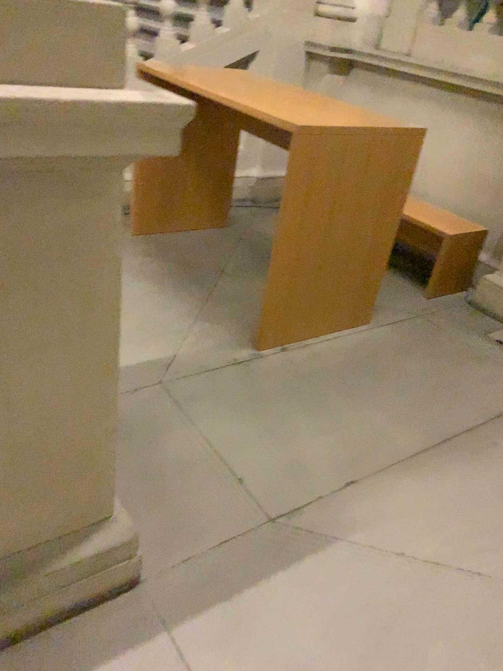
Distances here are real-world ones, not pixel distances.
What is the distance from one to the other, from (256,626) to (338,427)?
38.9 inches

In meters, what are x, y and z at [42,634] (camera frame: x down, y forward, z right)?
(0.80, 1.45, -0.54)

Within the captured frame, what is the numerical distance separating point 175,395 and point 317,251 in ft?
3.18

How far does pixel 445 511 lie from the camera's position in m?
2.04

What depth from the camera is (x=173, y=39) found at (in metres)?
3.81

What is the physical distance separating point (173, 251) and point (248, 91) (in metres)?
1.14

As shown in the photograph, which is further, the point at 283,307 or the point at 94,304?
the point at 283,307

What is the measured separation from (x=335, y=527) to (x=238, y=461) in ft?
1.41

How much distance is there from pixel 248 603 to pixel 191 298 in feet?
6.10

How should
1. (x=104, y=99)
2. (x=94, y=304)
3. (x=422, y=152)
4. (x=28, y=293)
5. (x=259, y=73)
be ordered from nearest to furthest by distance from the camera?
(x=104, y=99) → (x=28, y=293) → (x=94, y=304) → (x=422, y=152) → (x=259, y=73)

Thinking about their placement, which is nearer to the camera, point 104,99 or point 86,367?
point 104,99

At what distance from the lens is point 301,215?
2.50 meters

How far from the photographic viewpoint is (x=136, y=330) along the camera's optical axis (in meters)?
2.79

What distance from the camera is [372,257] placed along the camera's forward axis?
295 cm

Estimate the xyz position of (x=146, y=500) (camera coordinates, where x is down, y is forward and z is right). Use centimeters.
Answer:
(58, 187, -35)

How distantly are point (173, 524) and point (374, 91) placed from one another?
3782 mm

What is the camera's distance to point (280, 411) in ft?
7.90

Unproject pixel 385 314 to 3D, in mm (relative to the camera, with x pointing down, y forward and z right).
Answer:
(-82, 3354, 810)

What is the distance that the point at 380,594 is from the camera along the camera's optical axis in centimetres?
170

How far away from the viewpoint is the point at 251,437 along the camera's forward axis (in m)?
2.23

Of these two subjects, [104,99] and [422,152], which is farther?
[422,152]

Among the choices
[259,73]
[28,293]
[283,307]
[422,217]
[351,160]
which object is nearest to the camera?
[28,293]

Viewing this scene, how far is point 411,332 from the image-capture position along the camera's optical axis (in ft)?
10.5
